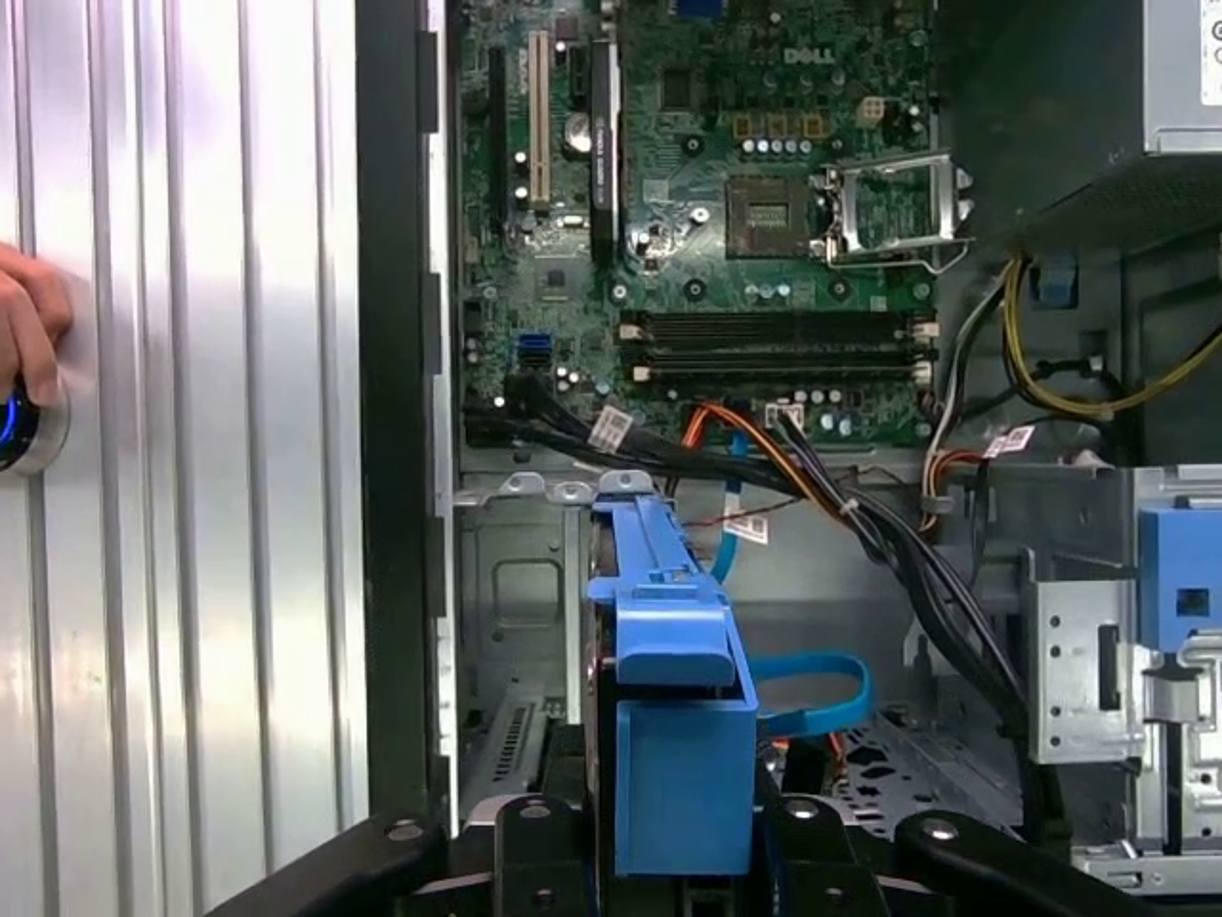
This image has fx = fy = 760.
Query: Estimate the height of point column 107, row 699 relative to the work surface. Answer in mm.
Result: Point column 107, row 699 is 0 millimetres above the work surface.
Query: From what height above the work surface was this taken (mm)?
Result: The lens's height over the work surface is 406 millimetres.
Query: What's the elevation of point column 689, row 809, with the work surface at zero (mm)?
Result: Point column 689, row 809 is 298 millimetres above the work surface.
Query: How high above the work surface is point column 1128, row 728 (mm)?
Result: Relative to the work surface, the height of point column 1128, row 728 is 159 millimetres.
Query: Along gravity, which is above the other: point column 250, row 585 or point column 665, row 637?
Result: The one that's higher is point column 665, row 637.
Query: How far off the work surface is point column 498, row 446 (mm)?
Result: Relative to the work surface, the height of point column 498, row 446 is 17 millimetres.
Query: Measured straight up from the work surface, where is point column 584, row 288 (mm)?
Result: Point column 584, row 288 is 17 millimetres above the work surface.
